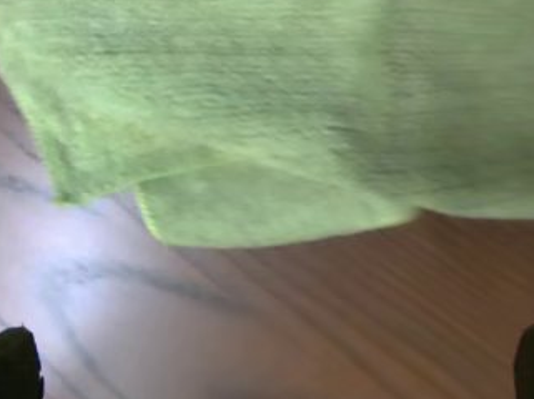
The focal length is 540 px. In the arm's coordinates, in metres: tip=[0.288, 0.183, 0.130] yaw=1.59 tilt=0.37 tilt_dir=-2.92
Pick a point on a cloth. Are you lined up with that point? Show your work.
Cloth: pixel (316, 54)
Going straight down, the gripper lands at: (296, 229)
Gap right in the picture ≈ 0.007 m
Gap up in the picture ≈ 0.074 m
Picture right, in the arm's axes = (cos(yaw), sin(yaw)) = (cos(1.59), sin(1.59)) = (-0.019, 1.000)
Picture up, in the arm's axes = (-sin(yaw), cos(yaw)) = (-1.000, -0.019)
Move = gap right × picture right + gap up × picture up = 0.007 × (-0.019, 1.000) + 0.074 × (-1.000, -0.019) = (-0.074, 0.006) m
New position = tip + move = (0.288, 0.183) + (-0.074, 0.006) = (0.214, 0.189) m
Distance to move = √((-0.074)² + 0.006²) = 0.074 m
Lined up (within 0.02 m)? 0.074 ≥ 0.02, so no
